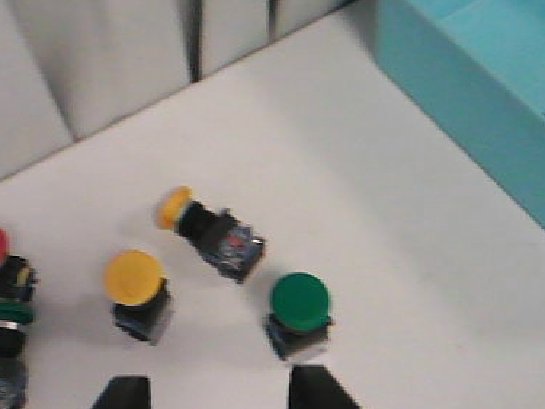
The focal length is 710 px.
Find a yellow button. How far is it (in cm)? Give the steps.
Pixel: (132, 277)
Opposite edges: (103, 278), (163, 278)
Size in the image = 163 − 103 = 60 px
Real size ≈ 3.8 cm
Depth = focal length × real size / size in the image = 710 × 3.8 / 60 = 45.0 cm
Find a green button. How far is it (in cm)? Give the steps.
Pixel: (298, 296)
Opposite edges: (300, 272), (300, 331)
Size in the image = 331 − 272 = 59 px
Real size ≈ 3.8 cm
Depth = focal length × real size / size in the image = 710 × 3.8 / 59 = 45.7 cm
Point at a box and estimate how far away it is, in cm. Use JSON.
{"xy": [515, 19], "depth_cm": 63.1}
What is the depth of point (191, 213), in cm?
53.5
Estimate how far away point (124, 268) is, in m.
0.462
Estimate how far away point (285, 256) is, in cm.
54.6
